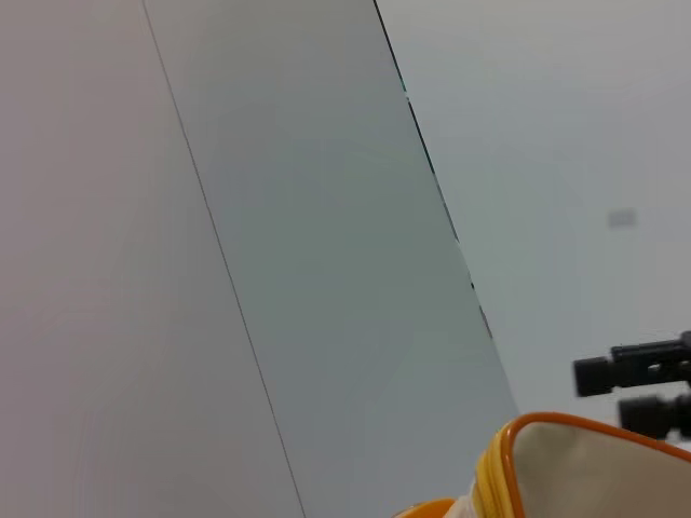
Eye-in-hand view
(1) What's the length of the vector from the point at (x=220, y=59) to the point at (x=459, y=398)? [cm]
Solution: Approximately 45 cm.
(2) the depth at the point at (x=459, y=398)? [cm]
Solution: Maybe 76 cm.
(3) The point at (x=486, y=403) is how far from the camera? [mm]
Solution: Somewhere near 803 mm.
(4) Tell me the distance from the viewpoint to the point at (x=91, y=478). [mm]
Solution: Estimated at 416 mm.
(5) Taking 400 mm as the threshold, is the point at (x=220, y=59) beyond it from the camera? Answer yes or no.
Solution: yes
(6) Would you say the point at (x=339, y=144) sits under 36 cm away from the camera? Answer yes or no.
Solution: no
